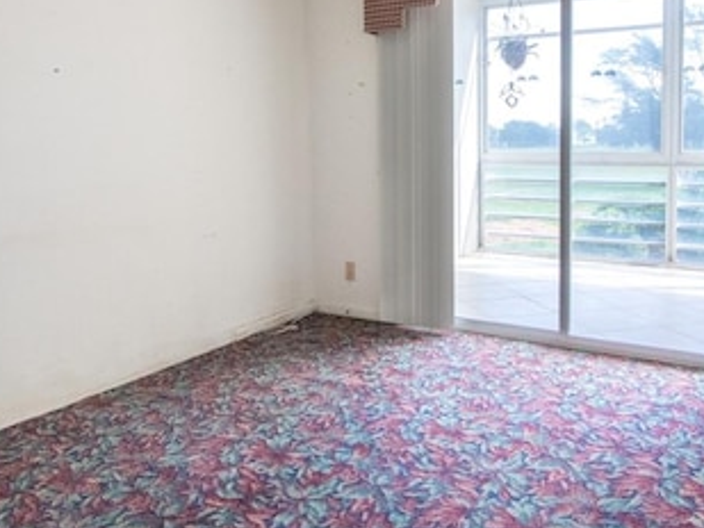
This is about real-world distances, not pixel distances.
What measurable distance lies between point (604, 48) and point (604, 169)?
1.08 meters

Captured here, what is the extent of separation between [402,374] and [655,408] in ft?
3.69

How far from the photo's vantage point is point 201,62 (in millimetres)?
3384

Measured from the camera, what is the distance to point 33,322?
9.28ft

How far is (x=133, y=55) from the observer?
304 centimetres

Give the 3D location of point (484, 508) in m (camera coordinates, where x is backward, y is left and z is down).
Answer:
(-2.08, -0.41, 0.73)

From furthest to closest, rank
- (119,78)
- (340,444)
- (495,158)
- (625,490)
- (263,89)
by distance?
(495,158)
(263,89)
(119,78)
(340,444)
(625,490)

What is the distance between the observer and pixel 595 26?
17.7ft

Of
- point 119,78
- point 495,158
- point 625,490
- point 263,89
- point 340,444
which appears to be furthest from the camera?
point 495,158

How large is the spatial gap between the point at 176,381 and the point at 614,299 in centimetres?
290

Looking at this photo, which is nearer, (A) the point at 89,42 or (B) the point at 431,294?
(A) the point at 89,42

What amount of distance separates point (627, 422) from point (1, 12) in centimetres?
291

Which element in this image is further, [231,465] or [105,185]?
[105,185]

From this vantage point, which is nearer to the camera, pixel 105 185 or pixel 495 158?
pixel 105 185

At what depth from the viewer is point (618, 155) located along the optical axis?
5.66 meters

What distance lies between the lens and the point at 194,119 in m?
3.39

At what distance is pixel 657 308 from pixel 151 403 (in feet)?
10.1

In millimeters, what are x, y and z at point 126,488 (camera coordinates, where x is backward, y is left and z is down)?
(-2306, 720, 711)

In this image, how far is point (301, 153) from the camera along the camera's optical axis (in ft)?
13.5

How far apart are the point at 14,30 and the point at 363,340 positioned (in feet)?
7.36

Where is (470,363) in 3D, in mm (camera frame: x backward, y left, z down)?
(-3328, -604, 481)

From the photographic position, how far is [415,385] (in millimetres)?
3060

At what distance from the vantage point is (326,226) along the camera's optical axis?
4191mm
